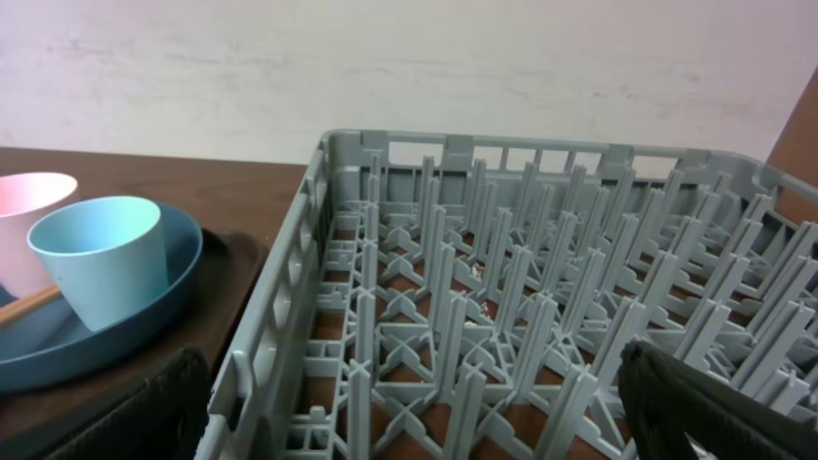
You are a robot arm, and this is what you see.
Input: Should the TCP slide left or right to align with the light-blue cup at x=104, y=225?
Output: Left.
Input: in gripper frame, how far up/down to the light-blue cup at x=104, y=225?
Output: Down by 5.5 cm.
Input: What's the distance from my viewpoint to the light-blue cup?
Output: Around 30.9 cm.
